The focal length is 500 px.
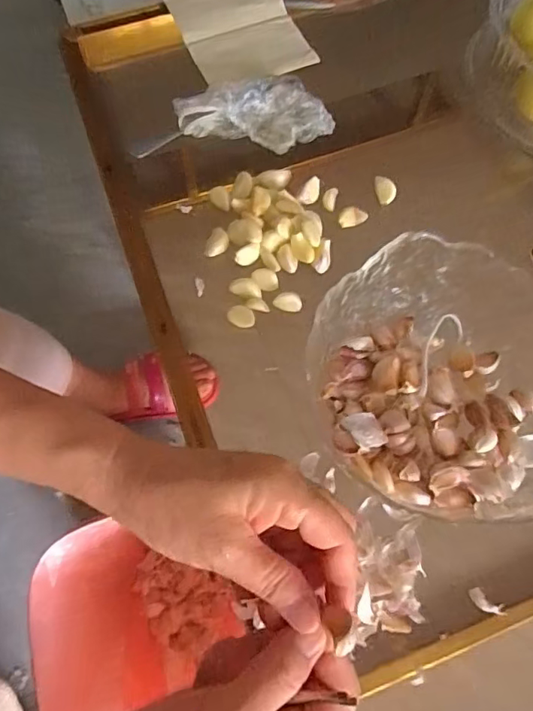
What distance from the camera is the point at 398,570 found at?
35.2 cm

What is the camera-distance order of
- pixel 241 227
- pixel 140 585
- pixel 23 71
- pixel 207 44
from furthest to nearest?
pixel 23 71, pixel 140 585, pixel 207 44, pixel 241 227

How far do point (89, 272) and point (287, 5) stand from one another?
1.865 feet

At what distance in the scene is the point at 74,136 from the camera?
97.4cm

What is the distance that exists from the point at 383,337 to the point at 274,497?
199 millimetres

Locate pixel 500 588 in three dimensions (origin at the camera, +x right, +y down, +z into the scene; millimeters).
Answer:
(314, 312, 718)

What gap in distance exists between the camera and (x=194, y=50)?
21.10 inches

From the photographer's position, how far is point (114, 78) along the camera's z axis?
1.934ft

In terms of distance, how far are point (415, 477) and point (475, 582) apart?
477 millimetres

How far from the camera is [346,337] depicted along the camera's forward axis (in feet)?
1.304

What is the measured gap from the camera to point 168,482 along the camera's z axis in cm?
24.1

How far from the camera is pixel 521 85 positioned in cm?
47.1

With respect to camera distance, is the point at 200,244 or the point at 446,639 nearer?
the point at 446,639

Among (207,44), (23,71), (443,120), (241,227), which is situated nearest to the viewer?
(241,227)

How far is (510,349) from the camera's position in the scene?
0.397 meters

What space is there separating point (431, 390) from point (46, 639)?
15.87 inches

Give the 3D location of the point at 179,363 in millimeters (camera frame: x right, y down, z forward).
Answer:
(-85, 7, 483)

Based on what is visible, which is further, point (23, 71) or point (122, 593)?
point (23, 71)

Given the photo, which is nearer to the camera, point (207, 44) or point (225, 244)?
point (225, 244)

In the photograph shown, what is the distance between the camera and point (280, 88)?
48.7 cm

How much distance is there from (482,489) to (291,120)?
0.375 m

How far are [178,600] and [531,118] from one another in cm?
65.2

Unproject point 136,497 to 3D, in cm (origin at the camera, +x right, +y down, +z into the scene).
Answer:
(-6.2, 6.7, 24.0)
